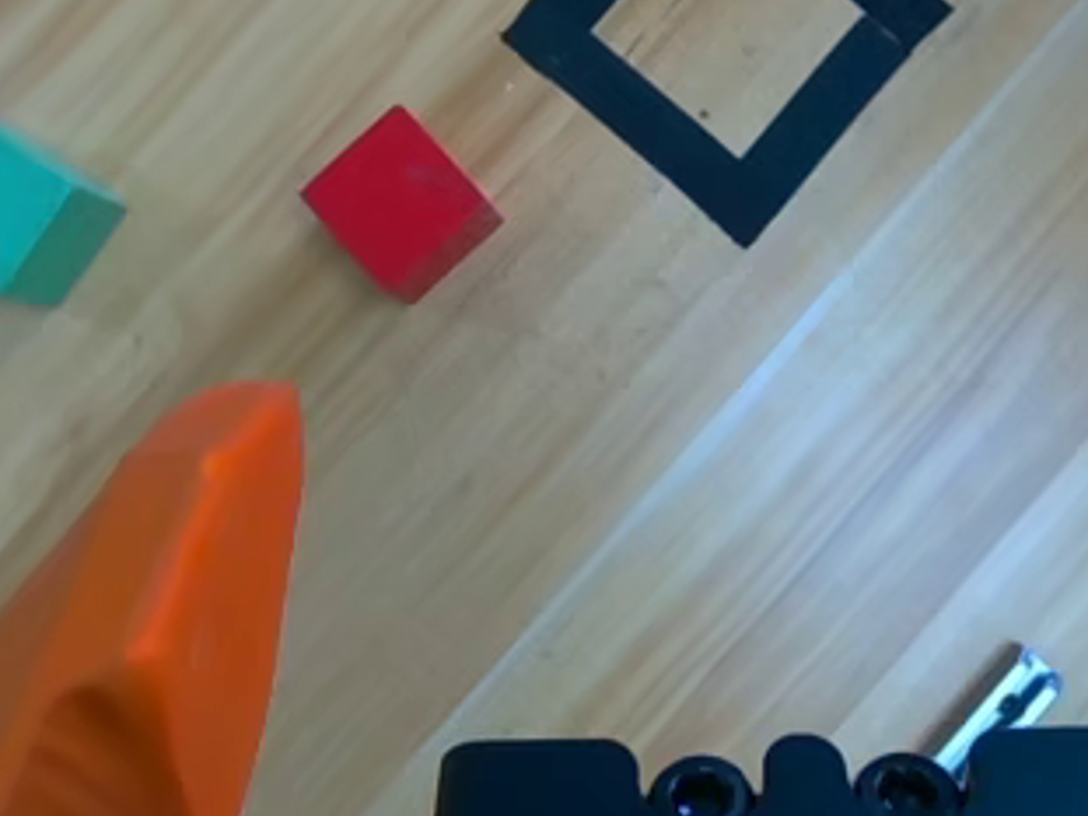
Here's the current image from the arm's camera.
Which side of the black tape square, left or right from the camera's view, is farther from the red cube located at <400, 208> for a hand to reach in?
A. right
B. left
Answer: A.
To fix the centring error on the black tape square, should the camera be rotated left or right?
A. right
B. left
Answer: A.
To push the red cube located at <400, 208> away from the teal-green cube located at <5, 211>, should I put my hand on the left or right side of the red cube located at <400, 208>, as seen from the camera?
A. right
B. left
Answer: B.
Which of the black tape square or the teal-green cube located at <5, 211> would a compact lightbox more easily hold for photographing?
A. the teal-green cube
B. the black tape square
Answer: A.
